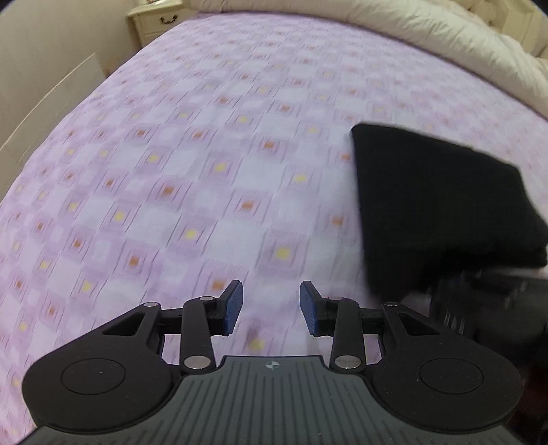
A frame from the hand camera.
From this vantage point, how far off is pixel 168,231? 21.6cm
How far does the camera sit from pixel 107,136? 28.3cm
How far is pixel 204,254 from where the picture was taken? 20.6cm
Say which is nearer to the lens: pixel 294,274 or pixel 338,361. Pixel 338,361
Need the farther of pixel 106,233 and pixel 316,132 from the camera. Pixel 316,132
